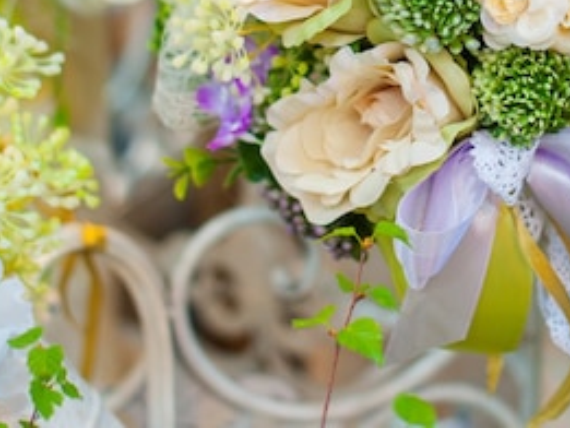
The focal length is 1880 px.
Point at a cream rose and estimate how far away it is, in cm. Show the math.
Pixel: (359, 129)
Edges: (280, 182), (440, 77)
Size in the image = sqrt((440 - 280)**2 + (182 - 77)**2) = 191 px
Physical size ~ 8.4 cm
Distance from the camera = focal length * physical size / size in the image = 1880 * 8.4 / 191 = 82.7 cm
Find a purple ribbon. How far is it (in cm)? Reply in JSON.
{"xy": [566, 195], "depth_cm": 84.0}
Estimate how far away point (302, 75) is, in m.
0.857
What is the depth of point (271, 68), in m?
0.872
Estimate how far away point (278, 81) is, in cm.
86.7
